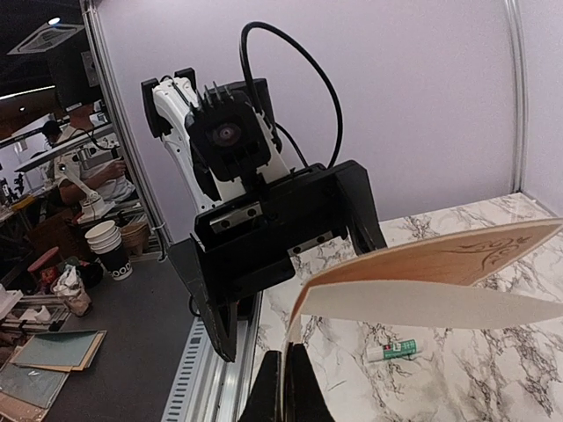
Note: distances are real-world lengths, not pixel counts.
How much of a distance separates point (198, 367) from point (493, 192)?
85.4 cm

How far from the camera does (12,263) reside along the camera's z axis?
2.335m

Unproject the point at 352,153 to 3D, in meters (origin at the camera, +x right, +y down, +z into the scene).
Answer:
(0.185, -0.131, 0.694)

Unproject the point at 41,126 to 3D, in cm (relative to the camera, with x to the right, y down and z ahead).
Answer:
(-303.2, -108.1, 305.2)

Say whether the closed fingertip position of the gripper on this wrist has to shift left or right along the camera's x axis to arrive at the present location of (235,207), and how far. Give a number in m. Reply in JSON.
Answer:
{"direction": "left", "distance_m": 0.028}

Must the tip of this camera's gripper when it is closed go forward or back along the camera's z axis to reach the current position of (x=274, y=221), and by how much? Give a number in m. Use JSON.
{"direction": "forward", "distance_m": 0.106}

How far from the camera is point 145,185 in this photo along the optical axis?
0.746 metres

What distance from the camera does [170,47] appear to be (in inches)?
23.78

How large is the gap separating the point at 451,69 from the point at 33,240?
3451 millimetres

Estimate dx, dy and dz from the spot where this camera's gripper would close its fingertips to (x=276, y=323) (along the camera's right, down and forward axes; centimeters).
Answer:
(0.3, 14.2, 39.2)

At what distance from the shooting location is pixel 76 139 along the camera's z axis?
76.2cm

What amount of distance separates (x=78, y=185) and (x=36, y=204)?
8.237 feet

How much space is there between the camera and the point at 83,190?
1158mm

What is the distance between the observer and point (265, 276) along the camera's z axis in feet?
0.711

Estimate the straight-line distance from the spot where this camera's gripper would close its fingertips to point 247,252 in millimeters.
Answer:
123

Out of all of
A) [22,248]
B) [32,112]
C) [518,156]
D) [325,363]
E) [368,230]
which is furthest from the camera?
[32,112]

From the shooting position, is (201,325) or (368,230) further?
(201,325)

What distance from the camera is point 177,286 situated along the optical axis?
649mm

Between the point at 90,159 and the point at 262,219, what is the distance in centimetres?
85.6

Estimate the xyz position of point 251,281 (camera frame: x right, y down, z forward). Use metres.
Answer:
(-0.017, 0.053, 0.216)

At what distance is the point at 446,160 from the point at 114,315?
0.881m

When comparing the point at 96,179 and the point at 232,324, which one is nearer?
the point at 232,324

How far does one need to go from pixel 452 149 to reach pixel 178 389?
2.592 ft

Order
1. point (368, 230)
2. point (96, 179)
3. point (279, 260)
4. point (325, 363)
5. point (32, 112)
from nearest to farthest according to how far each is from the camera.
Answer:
point (368, 230) < point (279, 260) < point (325, 363) < point (96, 179) < point (32, 112)

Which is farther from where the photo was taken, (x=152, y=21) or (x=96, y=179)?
(x=96, y=179)

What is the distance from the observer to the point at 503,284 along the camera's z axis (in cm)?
41.1

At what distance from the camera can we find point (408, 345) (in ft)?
1.187
